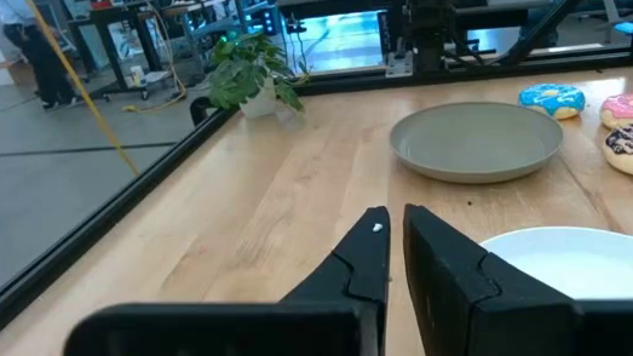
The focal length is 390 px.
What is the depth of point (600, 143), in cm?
44.7
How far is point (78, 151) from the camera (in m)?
2.899
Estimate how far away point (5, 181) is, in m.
2.591
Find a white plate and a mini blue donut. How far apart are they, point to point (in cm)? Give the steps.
White plate: at (600, 264), depth ≈ 27.5 cm
Mini blue donut: at (558, 99), depth ≈ 51.6 cm
Gap across the image ≈ 17.4 cm
Depth gap = 51.6 − 27.5 = 24.1 cm
Distance = √(gap across the image² + depth gap²) = √(17.4² + 24.1²) = 29.7 cm
